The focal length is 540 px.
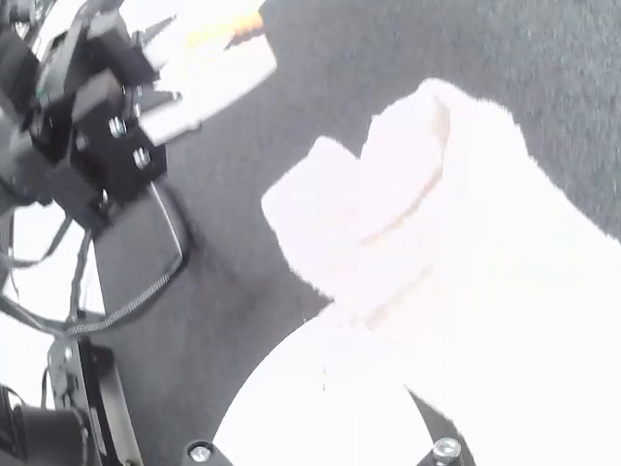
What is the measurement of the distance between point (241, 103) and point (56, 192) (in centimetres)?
23.9

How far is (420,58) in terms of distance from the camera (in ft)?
0.987

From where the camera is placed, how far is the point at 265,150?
376 mm

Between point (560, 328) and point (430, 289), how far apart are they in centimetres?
6.6

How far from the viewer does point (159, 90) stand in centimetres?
19.7

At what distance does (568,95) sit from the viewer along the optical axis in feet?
0.752

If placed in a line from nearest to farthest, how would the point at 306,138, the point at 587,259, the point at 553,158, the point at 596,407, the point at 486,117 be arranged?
the point at 596,407 < the point at 587,259 < the point at 553,158 < the point at 486,117 < the point at 306,138

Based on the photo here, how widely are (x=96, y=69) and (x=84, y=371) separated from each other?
0.290 m

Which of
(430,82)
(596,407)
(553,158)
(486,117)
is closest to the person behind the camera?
(596,407)

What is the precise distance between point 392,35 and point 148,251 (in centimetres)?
27.5

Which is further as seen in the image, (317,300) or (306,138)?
(306,138)

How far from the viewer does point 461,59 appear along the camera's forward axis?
28.0 centimetres

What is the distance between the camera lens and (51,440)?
0.339 meters

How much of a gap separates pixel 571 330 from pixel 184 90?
186 mm

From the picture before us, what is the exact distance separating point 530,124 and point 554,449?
0.509ft

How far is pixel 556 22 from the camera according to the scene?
0.789 ft

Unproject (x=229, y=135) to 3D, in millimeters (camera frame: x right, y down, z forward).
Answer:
(-69, -85, 413)

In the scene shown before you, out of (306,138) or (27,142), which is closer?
(27,142)

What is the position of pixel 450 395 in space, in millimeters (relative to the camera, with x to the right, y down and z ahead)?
(61, 70, 232)

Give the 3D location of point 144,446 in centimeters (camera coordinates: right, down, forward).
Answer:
(-14.5, 16.9, 39.7)

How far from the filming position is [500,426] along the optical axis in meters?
0.212

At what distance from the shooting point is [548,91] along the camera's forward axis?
23.8 centimetres

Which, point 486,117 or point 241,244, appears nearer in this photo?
point 486,117
